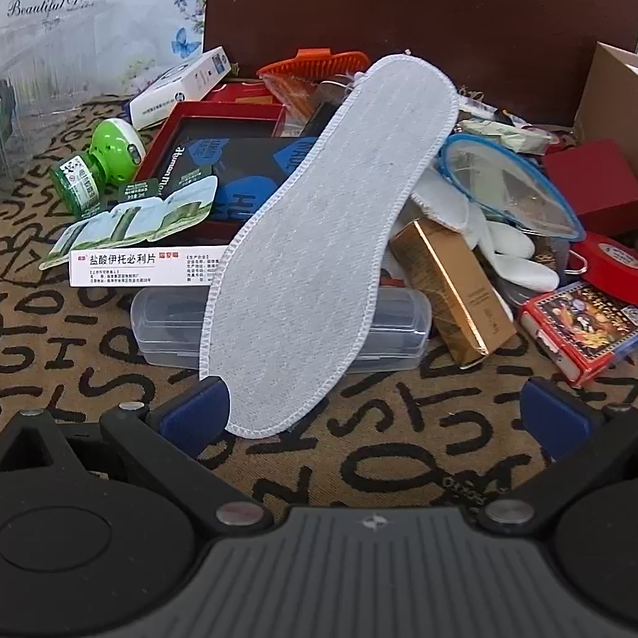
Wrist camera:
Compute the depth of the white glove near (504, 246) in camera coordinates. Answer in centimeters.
29.2cm

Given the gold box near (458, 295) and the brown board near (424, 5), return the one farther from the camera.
the brown board

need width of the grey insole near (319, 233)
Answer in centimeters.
6.4cm

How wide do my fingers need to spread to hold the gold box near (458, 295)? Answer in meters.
0.034m

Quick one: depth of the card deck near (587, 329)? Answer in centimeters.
25.2cm

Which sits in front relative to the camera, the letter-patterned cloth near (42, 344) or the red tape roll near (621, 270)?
the letter-patterned cloth

